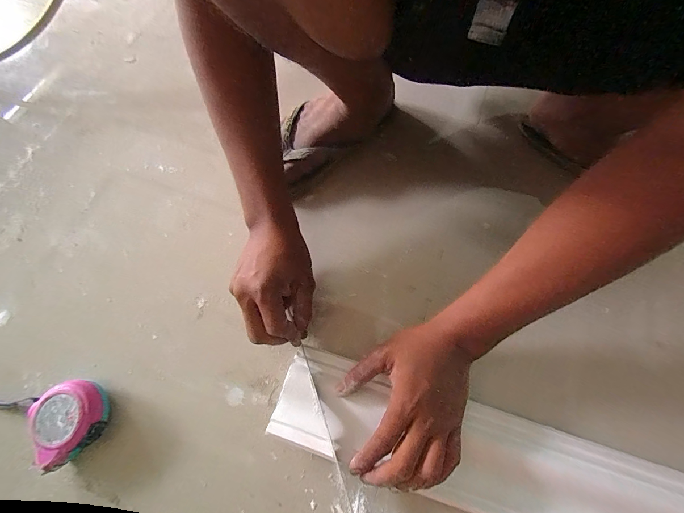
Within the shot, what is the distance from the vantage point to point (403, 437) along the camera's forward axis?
285mm

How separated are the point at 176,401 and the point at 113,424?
0.213 feet

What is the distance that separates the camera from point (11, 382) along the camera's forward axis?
0.354 meters

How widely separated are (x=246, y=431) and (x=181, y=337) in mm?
129

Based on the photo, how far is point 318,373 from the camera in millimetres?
347

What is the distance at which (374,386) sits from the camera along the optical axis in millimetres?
329

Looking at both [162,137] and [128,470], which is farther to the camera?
[162,137]

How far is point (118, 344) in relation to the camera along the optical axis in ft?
1.213

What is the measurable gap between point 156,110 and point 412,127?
40.4 centimetres

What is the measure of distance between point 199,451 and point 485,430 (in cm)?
29.9

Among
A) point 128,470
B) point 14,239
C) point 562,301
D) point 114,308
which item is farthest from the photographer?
point 14,239

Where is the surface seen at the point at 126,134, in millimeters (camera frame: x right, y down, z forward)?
(-328, -185, 487)

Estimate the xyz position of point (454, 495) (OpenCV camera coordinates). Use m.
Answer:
(0.112, 0.238, 0.317)

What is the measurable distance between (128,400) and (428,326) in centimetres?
33.3

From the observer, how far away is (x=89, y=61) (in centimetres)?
54.1

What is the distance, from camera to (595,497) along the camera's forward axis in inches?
12.36

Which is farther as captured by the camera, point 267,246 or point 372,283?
point 372,283

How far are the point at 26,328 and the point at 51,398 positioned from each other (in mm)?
119

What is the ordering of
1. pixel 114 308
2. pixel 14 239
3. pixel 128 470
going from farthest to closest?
1. pixel 14 239
2. pixel 114 308
3. pixel 128 470

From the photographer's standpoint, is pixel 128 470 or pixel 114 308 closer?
pixel 128 470

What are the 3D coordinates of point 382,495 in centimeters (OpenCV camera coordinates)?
(4.1, 23.7, 31.7)

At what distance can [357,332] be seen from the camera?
14.82 inches

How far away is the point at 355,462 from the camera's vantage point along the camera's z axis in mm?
296
